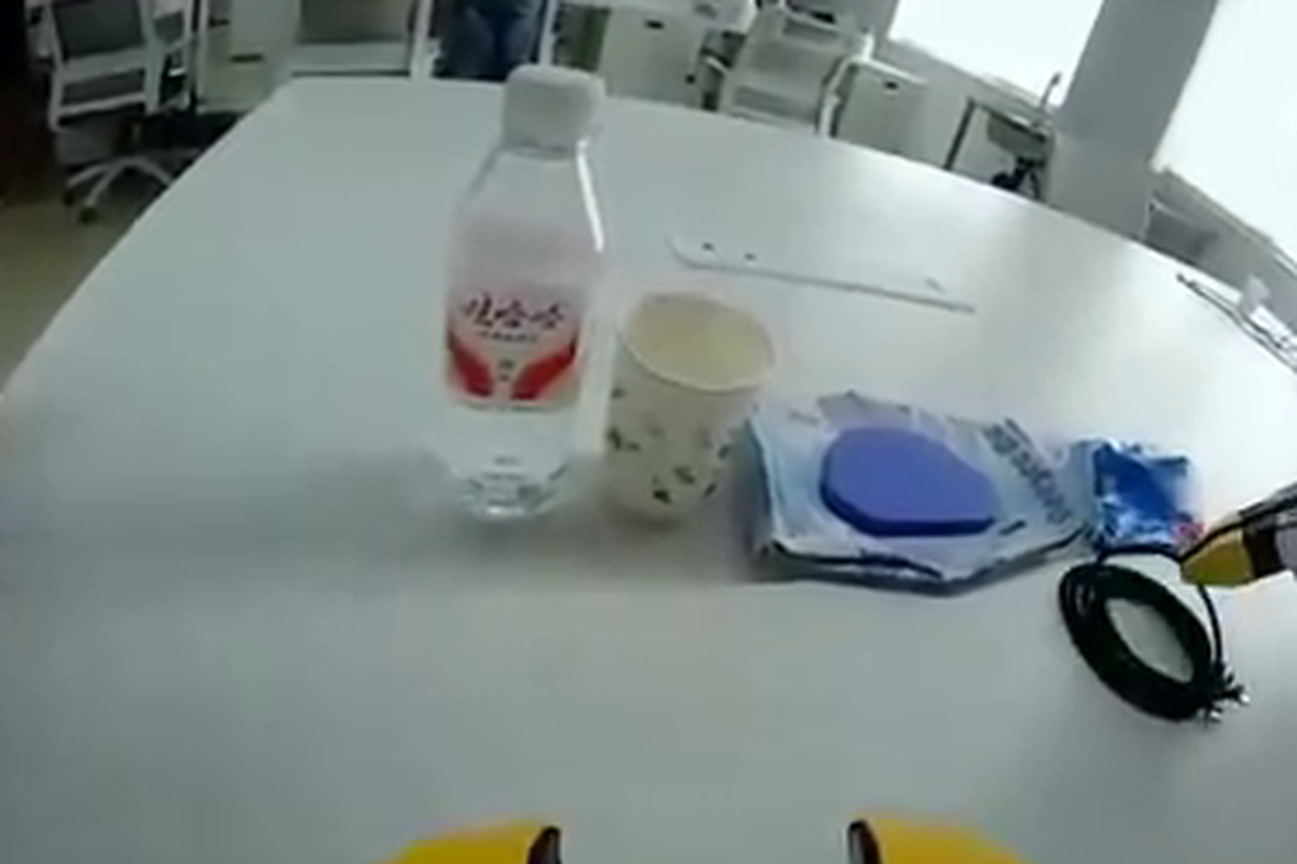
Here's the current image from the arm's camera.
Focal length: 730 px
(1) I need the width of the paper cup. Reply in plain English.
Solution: Somewhere near 5.2 centimeters.
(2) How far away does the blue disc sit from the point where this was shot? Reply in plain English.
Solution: 36.3 centimeters.
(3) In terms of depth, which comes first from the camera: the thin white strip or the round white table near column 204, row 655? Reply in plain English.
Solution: It's the round white table.
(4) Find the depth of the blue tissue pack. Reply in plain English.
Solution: It's about 41.5 centimeters away.
